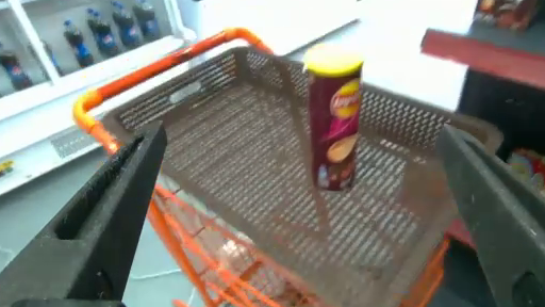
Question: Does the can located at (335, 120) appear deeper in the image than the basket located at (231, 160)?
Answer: No

